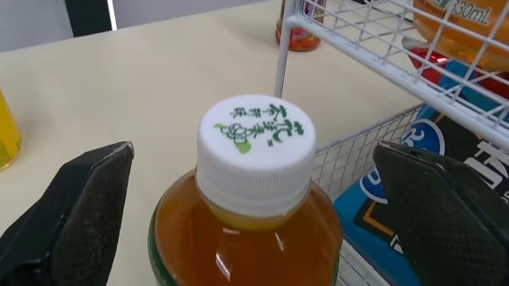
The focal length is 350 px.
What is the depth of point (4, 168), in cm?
28.5
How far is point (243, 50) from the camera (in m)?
0.455
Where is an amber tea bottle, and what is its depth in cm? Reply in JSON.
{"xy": [246, 235], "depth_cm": 8.8}
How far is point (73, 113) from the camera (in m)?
0.345
